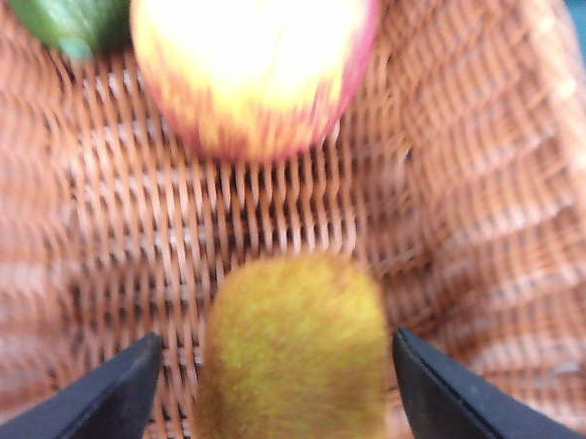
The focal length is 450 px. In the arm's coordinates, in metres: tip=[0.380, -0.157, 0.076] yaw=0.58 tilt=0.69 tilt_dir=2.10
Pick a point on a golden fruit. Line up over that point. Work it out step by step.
Golden fruit: at (290, 363)
Spot straight below the gripper: (282, 343)
Error right in the image: about 0.002 m
Error up in the image: about -0.006 m
Image right, in the arm's axes = (cos(yaw), sin(yaw)) = (cos(0.58), sin(0.58)) = (0.836, 0.548)
Image up, in the arm's axes = (-sin(yaw), cos(yaw)) = (-0.548, 0.836)
Move = error right * image right + error up * image up = 0.002 * (0.836, 0.548) + (-0.006) * (-0.548, 0.836) = (0.005, -0.004) m
Target = tip + move = (0.380, -0.157) + (0.005, -0.004) = (0.385, -0.161) m
Length of the move = sqrt(0.005^2 + (-0.004)^2) = 0.006 m
Lined up before moving (within 0.02 m)? 0.006 < 0.02, so yes
